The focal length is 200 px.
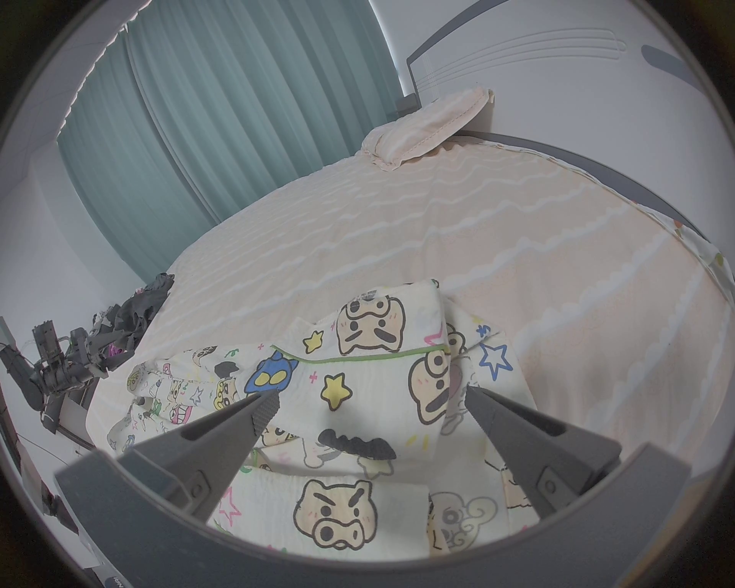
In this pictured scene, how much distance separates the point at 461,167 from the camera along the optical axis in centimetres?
35.3

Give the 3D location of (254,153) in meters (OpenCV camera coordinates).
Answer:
(-0.811, -1.020, 1.130)

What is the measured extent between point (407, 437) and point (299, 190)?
89.3cm

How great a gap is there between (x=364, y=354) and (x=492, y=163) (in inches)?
19.03

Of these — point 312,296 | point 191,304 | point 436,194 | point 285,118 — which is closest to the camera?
point 312,296

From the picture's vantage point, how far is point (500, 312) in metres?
0.14

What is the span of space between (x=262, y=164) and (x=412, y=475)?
1.73 meters

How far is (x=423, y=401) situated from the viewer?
9.1cm

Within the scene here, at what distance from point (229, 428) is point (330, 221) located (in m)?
0.37

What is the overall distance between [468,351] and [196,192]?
78.93 inches

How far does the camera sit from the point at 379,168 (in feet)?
1.77

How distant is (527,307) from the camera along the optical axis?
13.0 cm

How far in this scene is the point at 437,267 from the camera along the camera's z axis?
0.622ft

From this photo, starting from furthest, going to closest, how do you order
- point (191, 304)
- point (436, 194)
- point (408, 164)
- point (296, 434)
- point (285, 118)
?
point (285, 118), point (408, 164), point (191, 304), point (436, 194), point (296, 434)

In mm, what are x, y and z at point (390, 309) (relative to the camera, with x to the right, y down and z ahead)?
(15, 9, 121)

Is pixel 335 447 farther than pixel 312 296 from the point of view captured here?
No

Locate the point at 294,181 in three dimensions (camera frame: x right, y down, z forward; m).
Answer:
(-0.431, -0.681, 1.055)

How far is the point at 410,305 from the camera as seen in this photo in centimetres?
11.6

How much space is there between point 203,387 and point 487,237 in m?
0.35

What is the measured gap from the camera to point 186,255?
997 millimetres

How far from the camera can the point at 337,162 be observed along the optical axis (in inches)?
37.68

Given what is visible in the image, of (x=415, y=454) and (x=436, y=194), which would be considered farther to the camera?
(x=436, y=194)

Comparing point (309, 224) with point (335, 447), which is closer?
point (335, 447)
